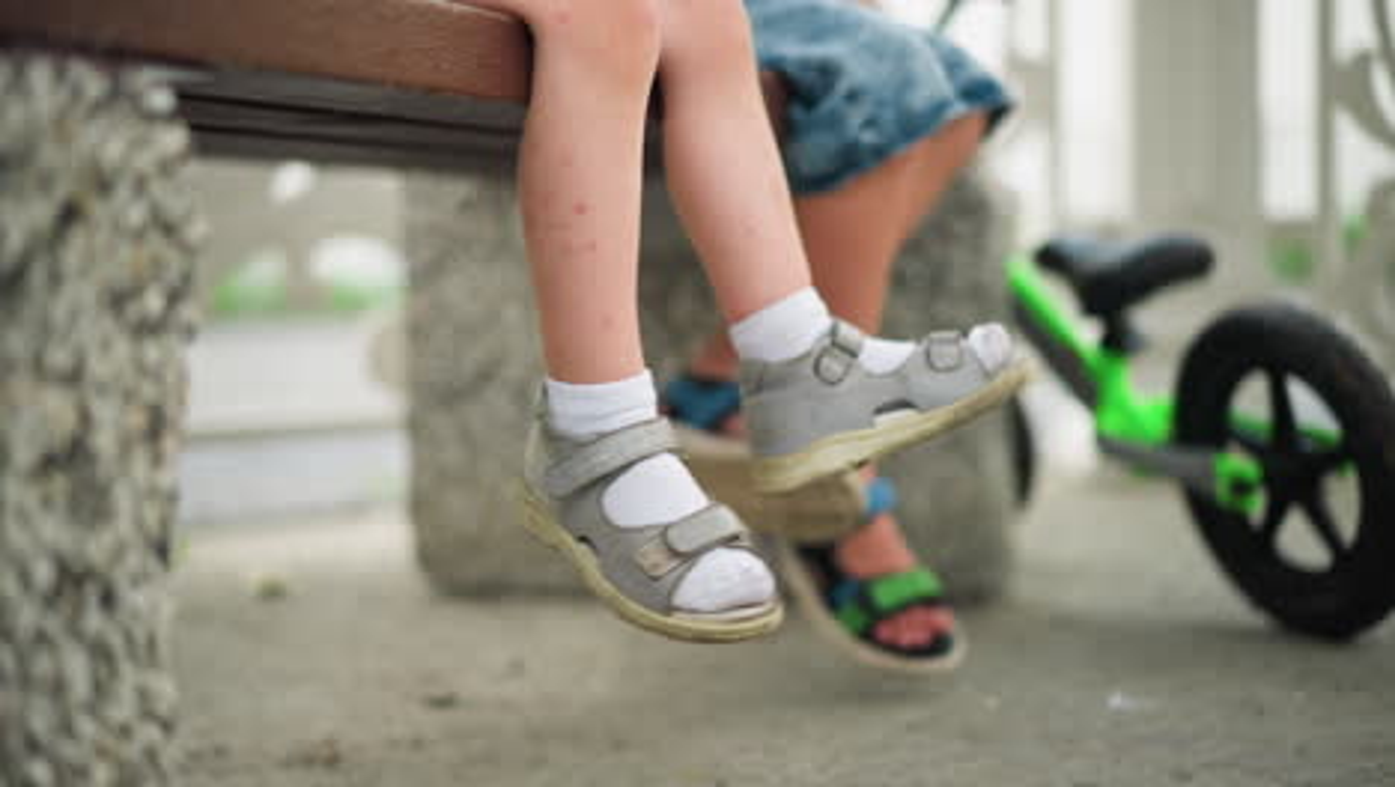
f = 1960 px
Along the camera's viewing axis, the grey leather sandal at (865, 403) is 4 ft out.
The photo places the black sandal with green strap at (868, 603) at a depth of 4 ft.
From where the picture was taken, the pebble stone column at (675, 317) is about 5 ft away.
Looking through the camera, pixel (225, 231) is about 7 ft away.
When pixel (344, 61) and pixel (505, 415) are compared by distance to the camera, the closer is pixel (344, 61).
